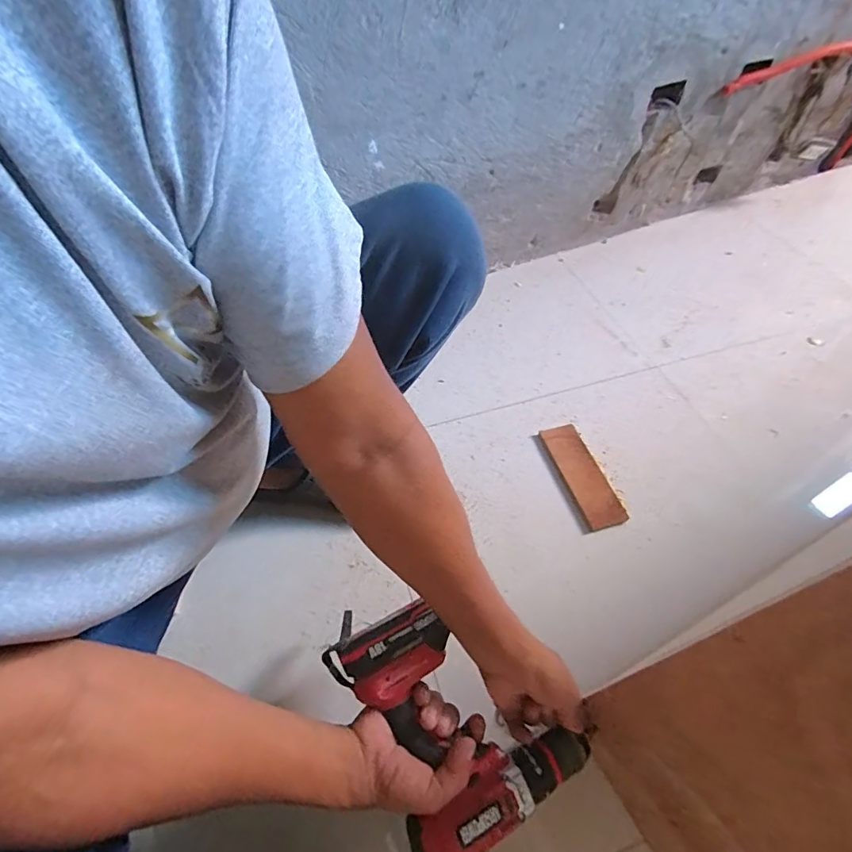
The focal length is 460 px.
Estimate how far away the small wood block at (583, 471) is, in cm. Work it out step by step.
Endpoints: (556, 426), (611, 527)
Actual size: about 19.1 cm
Size in the image = sqrt((611 - 556)^2 + (527 - 426)^2) = 115 px
Depth = focal length * actual size / size in the image = 460 * 19.1 / 115 = 76.4 cm
